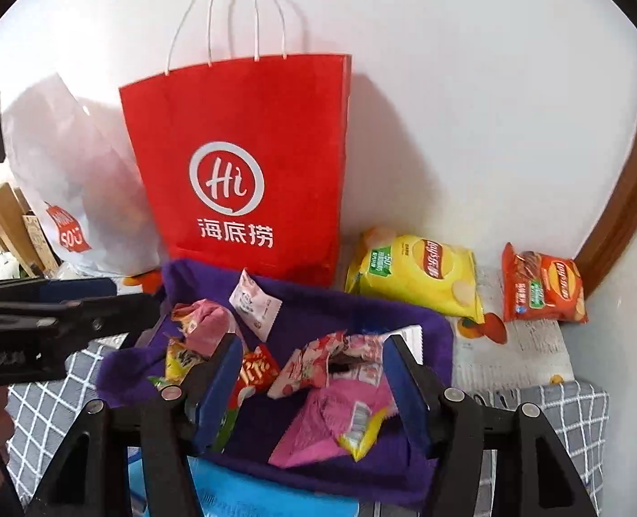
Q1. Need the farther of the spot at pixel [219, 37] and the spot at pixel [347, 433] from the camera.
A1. spot at pixel [219, 37]

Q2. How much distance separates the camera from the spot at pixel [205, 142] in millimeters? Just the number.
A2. 232

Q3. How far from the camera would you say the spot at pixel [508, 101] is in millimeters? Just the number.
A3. 240

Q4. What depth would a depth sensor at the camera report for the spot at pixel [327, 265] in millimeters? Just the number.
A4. 310

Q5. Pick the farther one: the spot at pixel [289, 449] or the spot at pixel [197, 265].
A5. spot at pixel [197, 265]

